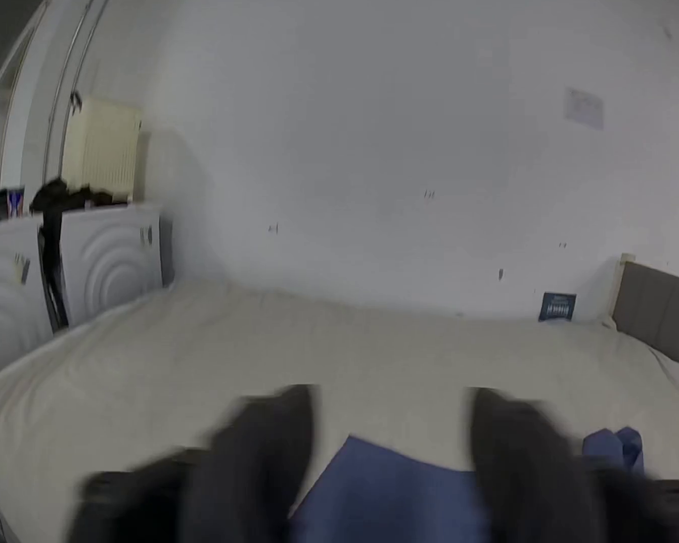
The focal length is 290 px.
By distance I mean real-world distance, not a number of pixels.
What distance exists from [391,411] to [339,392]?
121mm

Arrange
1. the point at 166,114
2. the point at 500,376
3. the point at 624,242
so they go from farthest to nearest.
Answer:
the point at 166,114 → the point at 624,242 → the point at 500,376

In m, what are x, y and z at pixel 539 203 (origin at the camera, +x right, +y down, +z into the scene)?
(0.800, -0.280, 0.949)

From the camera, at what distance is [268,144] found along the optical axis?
1173 mm

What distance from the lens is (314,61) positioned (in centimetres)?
104.1

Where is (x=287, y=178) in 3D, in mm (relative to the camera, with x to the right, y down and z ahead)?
(-229, -393, 1183)

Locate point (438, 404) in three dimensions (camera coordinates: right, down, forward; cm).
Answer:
(19.8, 28.4, 54.0)

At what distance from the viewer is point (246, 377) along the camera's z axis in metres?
0.62

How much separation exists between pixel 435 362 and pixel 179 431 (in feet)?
2.04

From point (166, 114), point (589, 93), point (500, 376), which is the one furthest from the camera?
point (166, 114)

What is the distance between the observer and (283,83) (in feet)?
3.59

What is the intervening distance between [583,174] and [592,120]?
10.47 inches

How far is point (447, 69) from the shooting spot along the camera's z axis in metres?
0.92

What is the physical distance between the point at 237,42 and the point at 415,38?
2.862ft

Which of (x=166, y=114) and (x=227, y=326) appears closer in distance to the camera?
(x=227, y=326)

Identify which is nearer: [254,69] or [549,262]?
[549,262]

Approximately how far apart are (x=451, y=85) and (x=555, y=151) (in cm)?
52.0

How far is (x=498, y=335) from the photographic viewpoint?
2.848 feet

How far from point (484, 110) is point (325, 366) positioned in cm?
109.2

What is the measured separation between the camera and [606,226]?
0.88 m

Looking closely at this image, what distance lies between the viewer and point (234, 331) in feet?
2.73

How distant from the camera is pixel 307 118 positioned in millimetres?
1107

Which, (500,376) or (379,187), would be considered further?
(379,187)
